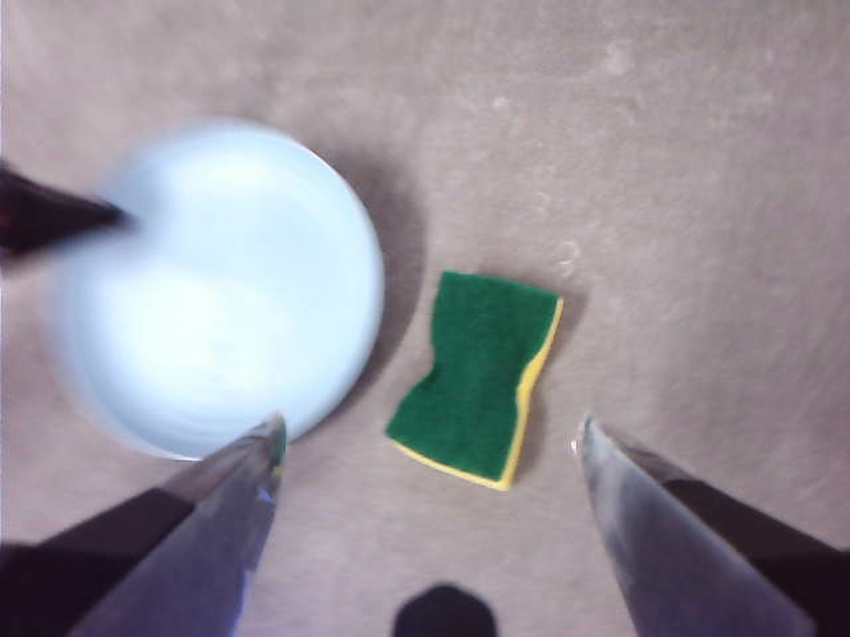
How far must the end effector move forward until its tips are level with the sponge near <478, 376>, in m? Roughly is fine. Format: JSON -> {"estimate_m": 0.16}
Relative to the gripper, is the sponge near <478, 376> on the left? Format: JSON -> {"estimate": false}
